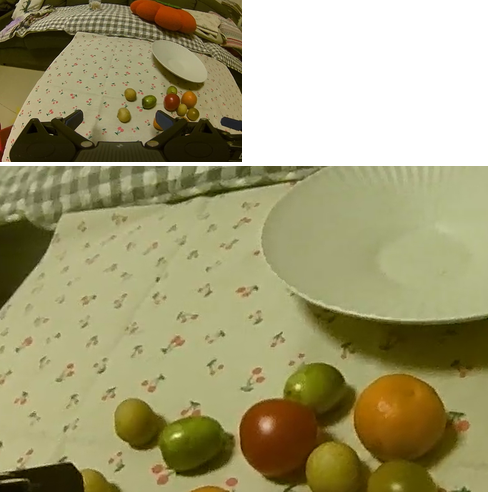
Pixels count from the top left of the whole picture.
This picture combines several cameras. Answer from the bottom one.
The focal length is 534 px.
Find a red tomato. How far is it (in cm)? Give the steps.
Position in the image: (278, 437)
Opposite edges: (255, 470), (298, 402)
Size in the image = √((298 - 255)² + (470 - 402)²) = 80 px
Physical size ≈ 3.8 cm
Distance = focal length · physical size / size in the image = 534 · 3.8 / 80 = 25.4 cm
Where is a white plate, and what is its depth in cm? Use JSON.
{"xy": [428, 237], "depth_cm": 36.4}
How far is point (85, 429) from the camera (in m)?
0.315
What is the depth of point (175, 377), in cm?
33.2
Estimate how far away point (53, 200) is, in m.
0.544
